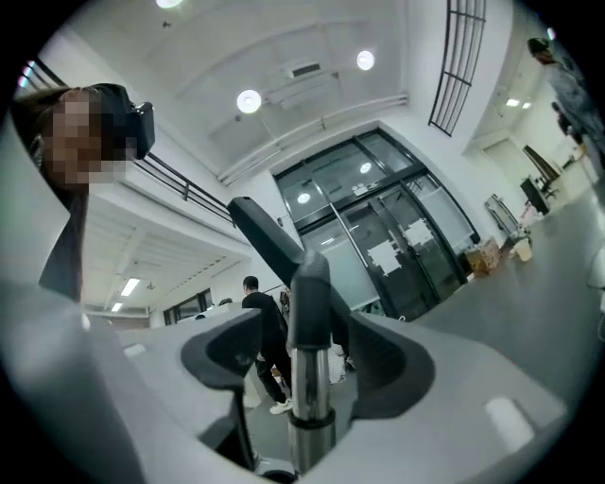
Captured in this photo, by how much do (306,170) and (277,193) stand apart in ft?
3.875

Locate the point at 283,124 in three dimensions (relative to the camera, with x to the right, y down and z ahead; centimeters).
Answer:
(-57.7, -332.6, 334.1)

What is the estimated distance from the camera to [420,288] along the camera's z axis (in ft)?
7.072

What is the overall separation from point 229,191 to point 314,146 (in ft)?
9.178

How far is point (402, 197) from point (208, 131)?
4.953 meters

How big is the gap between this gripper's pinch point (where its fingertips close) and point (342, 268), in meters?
2.761

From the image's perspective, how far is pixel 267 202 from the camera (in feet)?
10.855

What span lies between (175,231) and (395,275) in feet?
11.666

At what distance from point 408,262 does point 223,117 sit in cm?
531.2

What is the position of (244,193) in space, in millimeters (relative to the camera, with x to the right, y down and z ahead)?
(-1621, -1334, 3635)

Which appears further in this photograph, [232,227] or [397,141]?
[397,141]

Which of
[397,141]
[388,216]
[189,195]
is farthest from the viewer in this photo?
[397,141]

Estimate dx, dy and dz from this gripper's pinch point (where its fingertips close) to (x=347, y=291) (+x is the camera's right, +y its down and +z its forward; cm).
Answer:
(84.1, 89.4, 246.3)

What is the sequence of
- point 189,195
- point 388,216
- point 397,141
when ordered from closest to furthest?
point 189,195 → point 388,216 → point 397,141

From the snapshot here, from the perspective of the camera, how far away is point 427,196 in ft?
8.500

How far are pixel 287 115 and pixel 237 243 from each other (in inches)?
144.04

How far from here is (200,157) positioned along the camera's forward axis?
2.949 metres

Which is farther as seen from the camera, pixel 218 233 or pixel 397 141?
pixel 397 141

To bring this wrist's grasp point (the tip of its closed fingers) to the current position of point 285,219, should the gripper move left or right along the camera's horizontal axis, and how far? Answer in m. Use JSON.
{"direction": "left", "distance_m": 0.370}

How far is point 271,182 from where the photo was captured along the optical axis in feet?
11.498

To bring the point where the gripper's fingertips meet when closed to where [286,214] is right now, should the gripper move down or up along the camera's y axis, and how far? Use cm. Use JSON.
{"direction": "up", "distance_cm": 66.4}

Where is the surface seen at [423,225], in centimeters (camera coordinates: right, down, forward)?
(246.6, -34.1, 243.4)

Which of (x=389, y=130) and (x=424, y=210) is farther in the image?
(x=389, y=130)

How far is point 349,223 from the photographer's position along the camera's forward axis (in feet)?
9.579

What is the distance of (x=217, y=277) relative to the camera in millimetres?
3073

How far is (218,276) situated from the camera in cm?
307.4

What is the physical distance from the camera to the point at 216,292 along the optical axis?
2.949 metres
